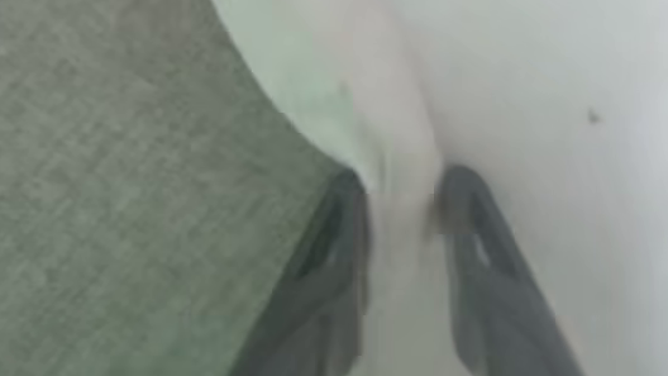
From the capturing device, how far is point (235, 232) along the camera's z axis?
3.94 inches

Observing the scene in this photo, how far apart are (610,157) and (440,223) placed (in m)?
0.028

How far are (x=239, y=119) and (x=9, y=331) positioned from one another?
0.165 feet

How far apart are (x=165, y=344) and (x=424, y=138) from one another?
0.172ft

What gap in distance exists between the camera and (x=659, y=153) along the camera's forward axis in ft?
0.293

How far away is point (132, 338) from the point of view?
0.105m

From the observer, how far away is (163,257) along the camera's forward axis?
0.335ft

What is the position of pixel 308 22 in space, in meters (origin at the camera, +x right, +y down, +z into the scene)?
(-0.004, -0.024, 0.091)

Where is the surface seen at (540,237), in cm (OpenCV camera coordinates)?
(3.2, 0.8, 9.4)

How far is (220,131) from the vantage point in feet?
0.319

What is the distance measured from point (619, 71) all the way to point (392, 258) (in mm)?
45

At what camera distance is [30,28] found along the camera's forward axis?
0.098 m

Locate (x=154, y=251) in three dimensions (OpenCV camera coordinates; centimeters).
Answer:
(-2.7, 1.0, 10.2)

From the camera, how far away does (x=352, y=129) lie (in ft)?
0.303

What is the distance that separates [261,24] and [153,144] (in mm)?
25

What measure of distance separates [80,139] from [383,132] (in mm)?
46

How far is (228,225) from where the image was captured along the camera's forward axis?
10.0 cm

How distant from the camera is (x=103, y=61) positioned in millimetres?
97
